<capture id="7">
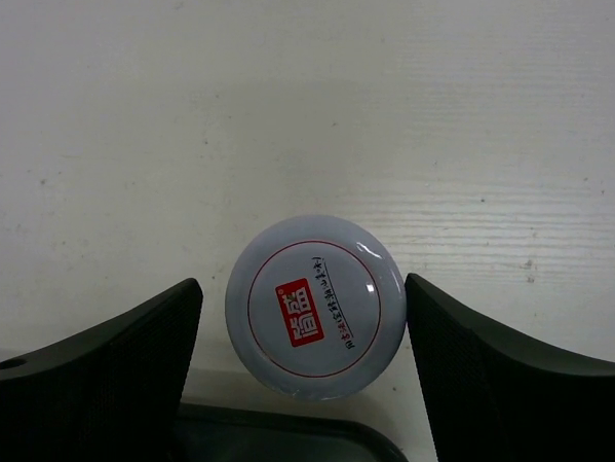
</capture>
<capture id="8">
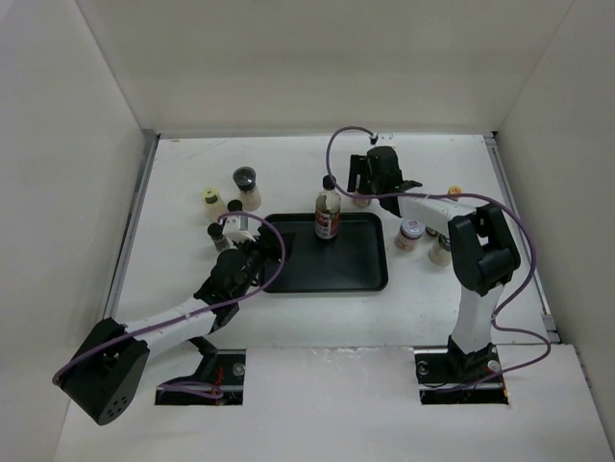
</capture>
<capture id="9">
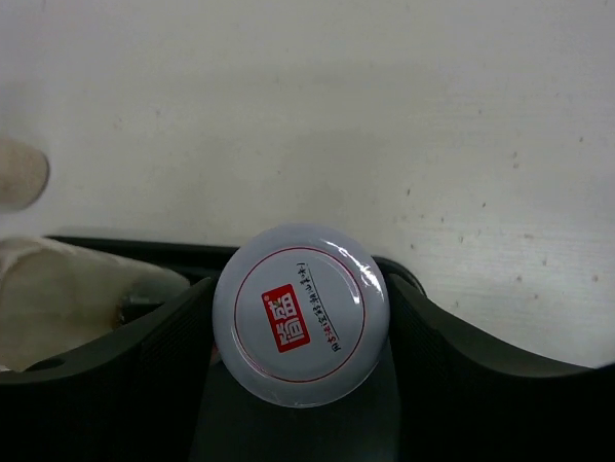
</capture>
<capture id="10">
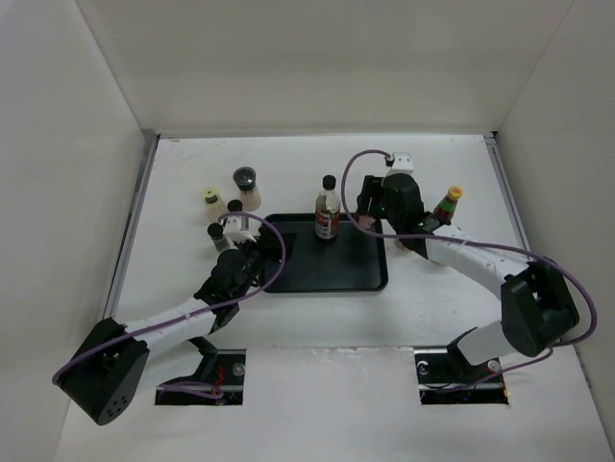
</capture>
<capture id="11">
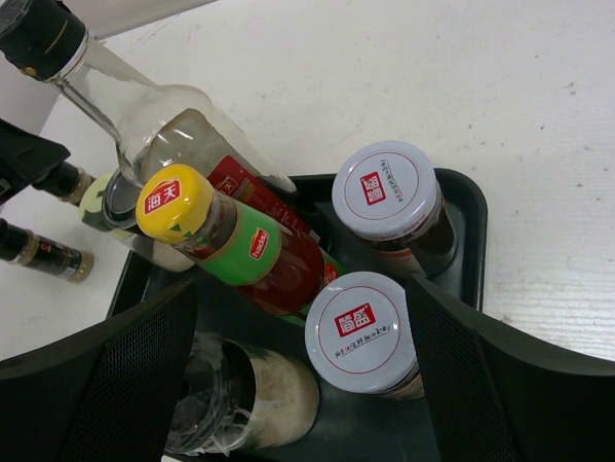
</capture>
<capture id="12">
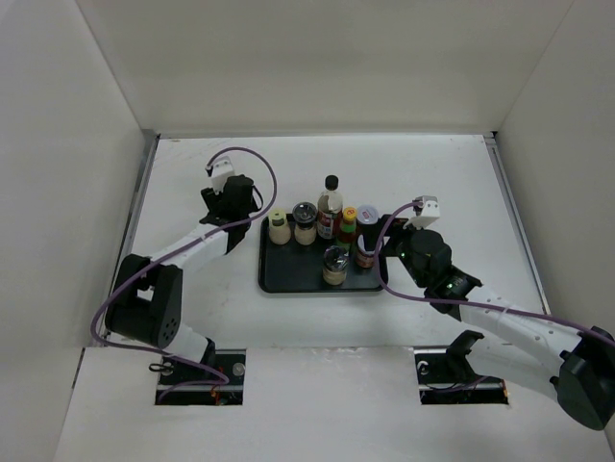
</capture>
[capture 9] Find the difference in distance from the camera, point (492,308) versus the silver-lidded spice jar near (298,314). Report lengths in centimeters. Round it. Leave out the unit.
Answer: 13
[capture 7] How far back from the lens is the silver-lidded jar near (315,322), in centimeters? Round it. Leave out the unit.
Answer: 13
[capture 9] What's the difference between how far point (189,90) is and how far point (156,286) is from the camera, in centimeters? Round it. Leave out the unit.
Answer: 11
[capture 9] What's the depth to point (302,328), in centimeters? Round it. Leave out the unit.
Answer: 14
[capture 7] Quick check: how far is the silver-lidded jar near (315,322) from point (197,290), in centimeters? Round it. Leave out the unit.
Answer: 5
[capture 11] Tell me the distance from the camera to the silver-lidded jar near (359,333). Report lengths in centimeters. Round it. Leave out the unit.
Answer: 21
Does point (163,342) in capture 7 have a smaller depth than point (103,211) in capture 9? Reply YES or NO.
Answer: YES
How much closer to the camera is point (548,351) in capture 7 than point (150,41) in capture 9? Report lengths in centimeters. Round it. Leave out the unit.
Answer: 31
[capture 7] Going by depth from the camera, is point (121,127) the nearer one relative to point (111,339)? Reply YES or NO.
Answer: NO
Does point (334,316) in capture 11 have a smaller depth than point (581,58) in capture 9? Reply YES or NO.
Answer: YES
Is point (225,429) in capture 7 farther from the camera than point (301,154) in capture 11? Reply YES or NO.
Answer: NO
